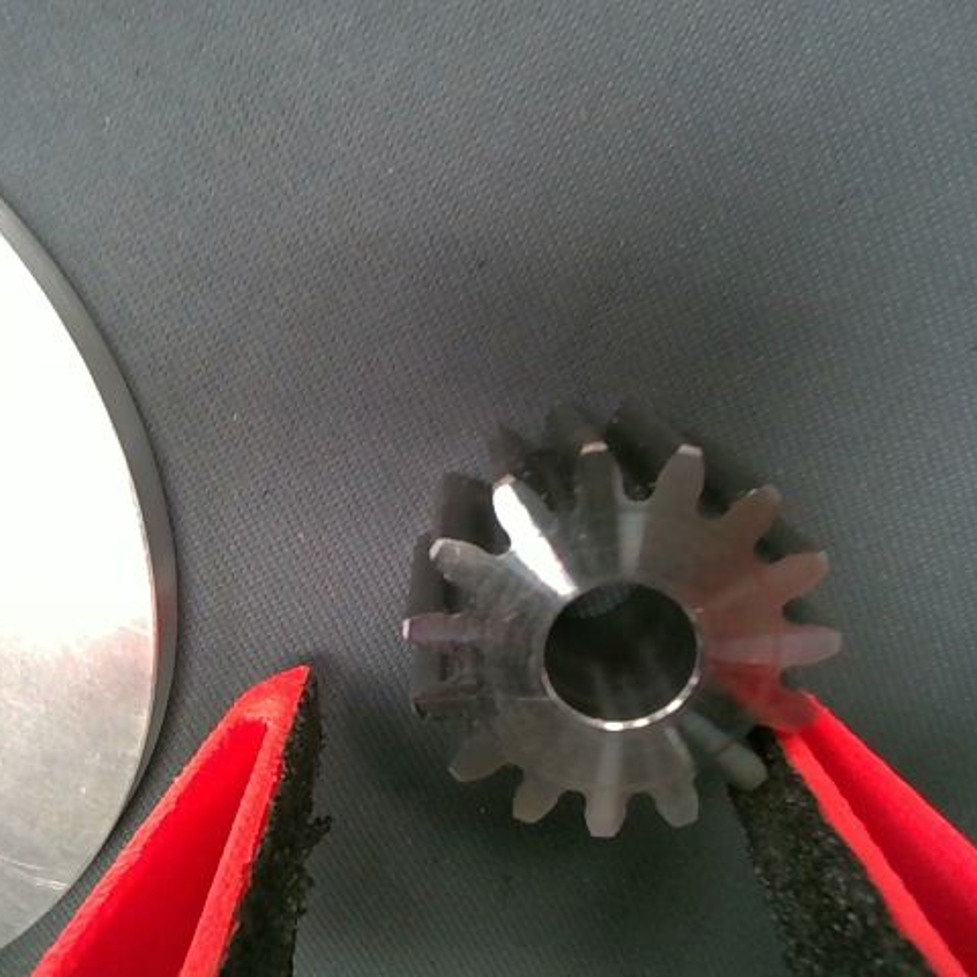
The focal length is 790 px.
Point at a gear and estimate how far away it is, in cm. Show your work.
Location: (609, 652)
Endpoints: (440, 532), (758, 721)
Size in pixels = sqrt((758 - 440)^2 + (721 - 532)^2) = 370 px
Actual size ≈ 3.7 cm
Distance = focal length * actual size / size in pixels = 790 * 3.7 / 370 = 7.9 cm
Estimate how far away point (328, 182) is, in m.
0.087
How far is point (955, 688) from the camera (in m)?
0.103
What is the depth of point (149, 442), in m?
0.095
